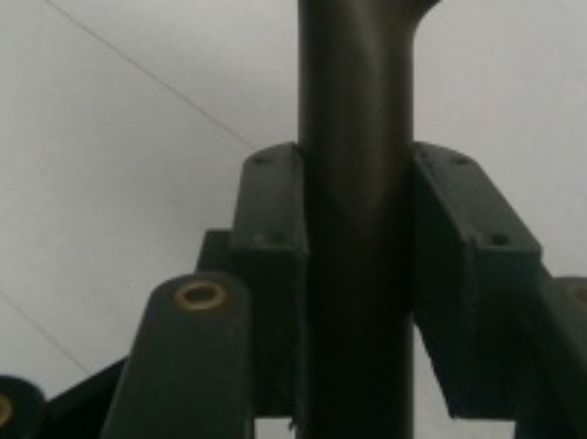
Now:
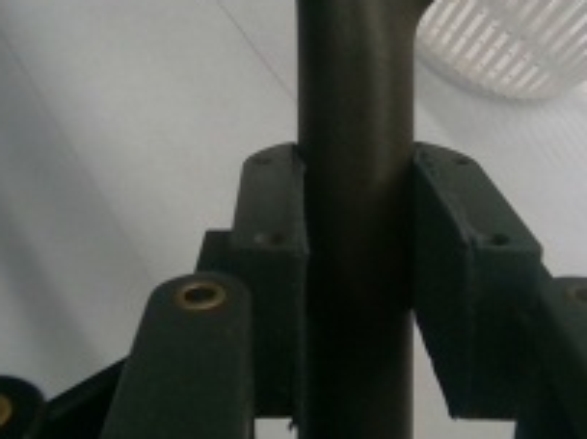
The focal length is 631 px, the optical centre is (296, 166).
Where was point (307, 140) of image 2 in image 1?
on the gripper
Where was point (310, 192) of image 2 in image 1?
on the gripper
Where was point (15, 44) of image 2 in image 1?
out of view
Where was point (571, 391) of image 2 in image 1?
on the gripper
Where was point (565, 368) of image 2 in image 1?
on the gripper
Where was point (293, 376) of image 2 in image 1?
on the gripper
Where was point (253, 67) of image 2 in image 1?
out of view
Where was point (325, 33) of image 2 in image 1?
on the gripper
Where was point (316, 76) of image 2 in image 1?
on the gripper
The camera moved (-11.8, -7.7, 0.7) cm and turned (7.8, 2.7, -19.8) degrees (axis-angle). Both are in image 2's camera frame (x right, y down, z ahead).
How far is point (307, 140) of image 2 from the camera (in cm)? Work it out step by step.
Same point in image 1: it moves with the camera, so can't triangulate
Estimated depth ≈ 9.0 cm
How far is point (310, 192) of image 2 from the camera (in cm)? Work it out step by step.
Same point in image 1: it moves with the camera, so can't triangulate
Estimated depth ≈ 8.9 cm
